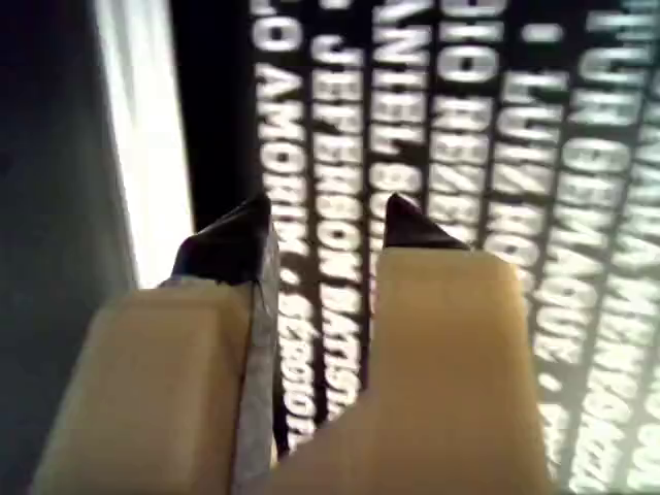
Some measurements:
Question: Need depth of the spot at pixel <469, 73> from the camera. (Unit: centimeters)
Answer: 34.8 cm, roughly.

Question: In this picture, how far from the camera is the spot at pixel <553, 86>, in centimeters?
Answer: I'd say 33.4 cm.

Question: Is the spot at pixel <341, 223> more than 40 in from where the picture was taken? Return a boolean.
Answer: false

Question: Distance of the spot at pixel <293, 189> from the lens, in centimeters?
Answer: The camera is 42.9 cm from the spot at pixel <293, 189>.

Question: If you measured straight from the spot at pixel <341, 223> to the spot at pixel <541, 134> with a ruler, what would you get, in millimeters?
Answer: approx 162 mm

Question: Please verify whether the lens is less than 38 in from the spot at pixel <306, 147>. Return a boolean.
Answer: true

